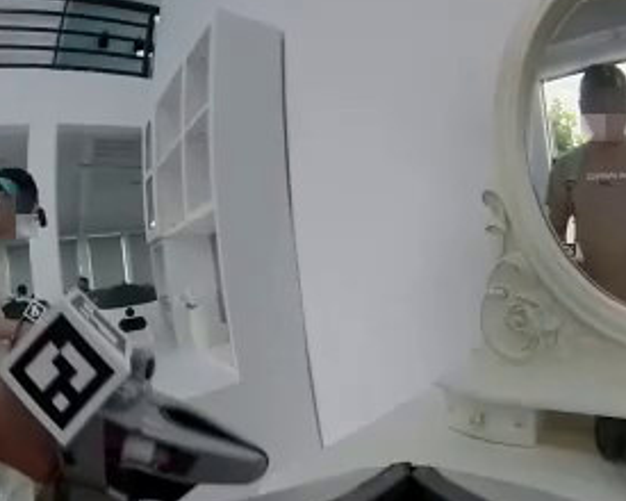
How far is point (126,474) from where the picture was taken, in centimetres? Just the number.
21.7
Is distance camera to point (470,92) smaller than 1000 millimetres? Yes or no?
yes
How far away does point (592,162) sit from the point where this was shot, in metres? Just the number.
0.424
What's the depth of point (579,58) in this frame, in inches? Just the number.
16.9
